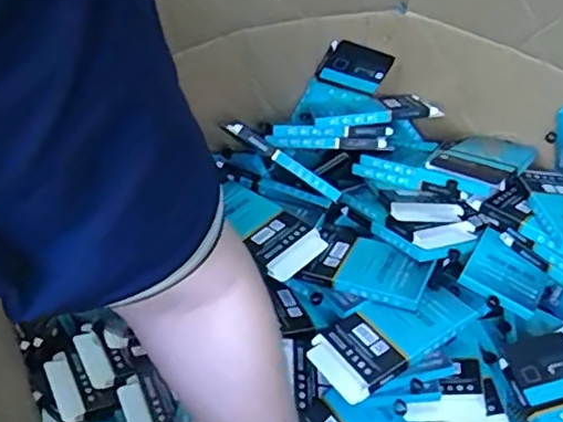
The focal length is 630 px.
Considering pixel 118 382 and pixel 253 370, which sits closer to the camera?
pixel 253 370

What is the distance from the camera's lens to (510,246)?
65.0 centimetres

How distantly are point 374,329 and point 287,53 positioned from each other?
0.342 metres

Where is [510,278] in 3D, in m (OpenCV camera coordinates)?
(0.228, 0.068, 0.620)

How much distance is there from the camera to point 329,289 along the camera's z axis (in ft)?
2.075

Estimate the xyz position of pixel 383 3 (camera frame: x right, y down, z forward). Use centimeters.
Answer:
(10.9, -22.3, 66.8)

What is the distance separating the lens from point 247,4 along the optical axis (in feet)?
2.169

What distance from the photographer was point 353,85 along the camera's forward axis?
2.464 feet

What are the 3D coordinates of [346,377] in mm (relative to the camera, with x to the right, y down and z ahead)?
(59, 151, 570)

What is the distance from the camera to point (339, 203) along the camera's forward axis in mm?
740

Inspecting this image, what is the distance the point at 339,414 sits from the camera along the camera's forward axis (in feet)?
1.937

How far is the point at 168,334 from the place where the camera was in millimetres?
345

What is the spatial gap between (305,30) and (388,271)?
291 millimetres

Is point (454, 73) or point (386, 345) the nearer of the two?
point (386, 345)

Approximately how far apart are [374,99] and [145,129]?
0.563 metres

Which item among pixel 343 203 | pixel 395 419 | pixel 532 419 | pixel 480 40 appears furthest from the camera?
pixel 343 203

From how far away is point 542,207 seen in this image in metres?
0.622

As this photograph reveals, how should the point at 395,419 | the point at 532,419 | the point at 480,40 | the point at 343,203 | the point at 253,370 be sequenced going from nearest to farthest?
the point at 253,370 → the point at 532,419 → the point at 395,419 → the point at 480,40 → the point at 343,203

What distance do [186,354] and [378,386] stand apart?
26.0 centimetres

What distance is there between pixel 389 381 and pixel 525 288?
0.170m

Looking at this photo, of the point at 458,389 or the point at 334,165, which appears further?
the point at 334,165

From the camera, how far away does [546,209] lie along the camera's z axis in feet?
2.032

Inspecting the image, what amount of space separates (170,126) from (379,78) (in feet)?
1.797
